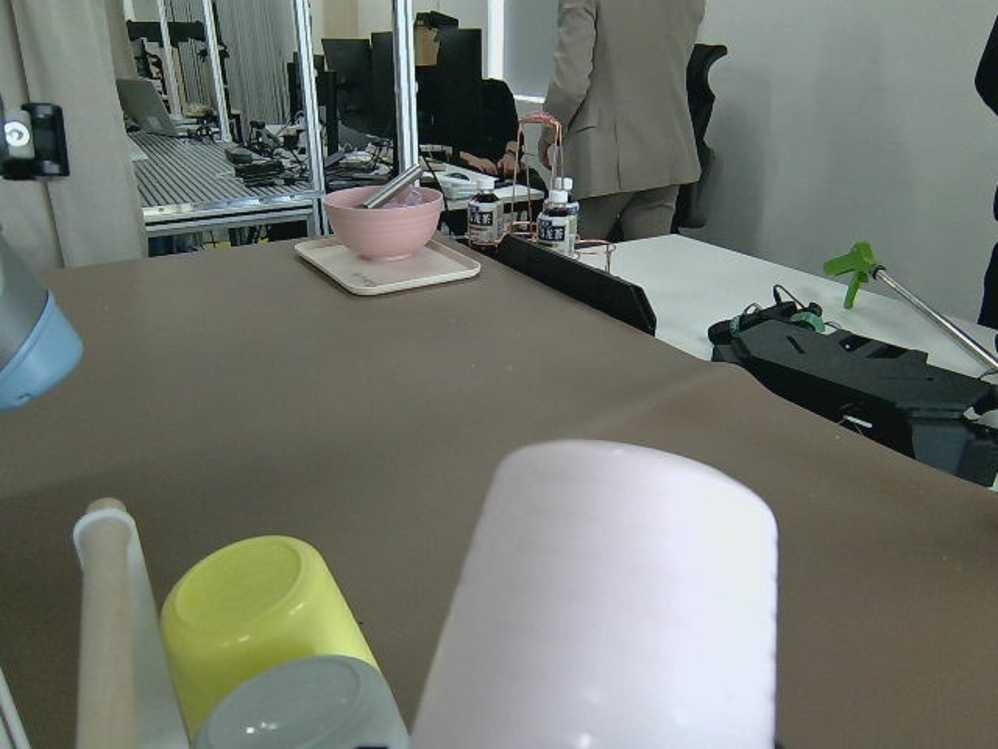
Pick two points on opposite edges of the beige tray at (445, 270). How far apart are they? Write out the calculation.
Real size ≈ 27.5 cm
Opposite edges: (310, 265), (480, 272)
Apparent size = √((480 - 310)² + (272 - 265)²) = 170 px
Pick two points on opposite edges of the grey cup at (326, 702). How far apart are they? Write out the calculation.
Real size ≈ 5.1 cm
Opposite edges: (220, 702), (395, 702)
Apparent size = 395 - 220 = 175 px
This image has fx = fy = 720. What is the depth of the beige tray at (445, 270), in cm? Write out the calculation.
Distance from the camera = focal length · real size / apparent size = 720 · 27.5 / 170 = 116.5 cm
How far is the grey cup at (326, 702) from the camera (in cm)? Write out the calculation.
Distance from the camera = focal length · real size / apparent size = 720 · 5.1 / 175 = 21.0 cm
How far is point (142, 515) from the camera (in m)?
0.556
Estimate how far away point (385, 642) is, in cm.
43.9
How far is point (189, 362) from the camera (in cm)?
82.3
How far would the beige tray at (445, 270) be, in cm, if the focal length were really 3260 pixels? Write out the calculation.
Distance from the camera = focal length · real size / apparent size = 3260 · 27.5 / 170 = 527.4 cm
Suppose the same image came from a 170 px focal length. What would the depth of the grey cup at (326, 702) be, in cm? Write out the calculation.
Distance from the camera = focal length · real size / apparent size = 170 · 5.1 / 175 = 5.0 cm
